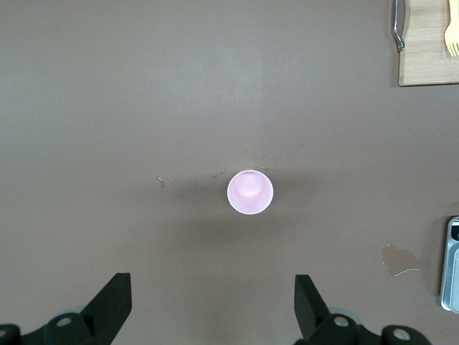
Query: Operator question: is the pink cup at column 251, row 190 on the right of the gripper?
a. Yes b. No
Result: a.
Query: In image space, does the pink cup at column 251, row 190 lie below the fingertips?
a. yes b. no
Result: b.
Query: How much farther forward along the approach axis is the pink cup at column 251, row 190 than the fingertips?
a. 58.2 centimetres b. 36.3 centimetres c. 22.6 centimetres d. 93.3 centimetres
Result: b.
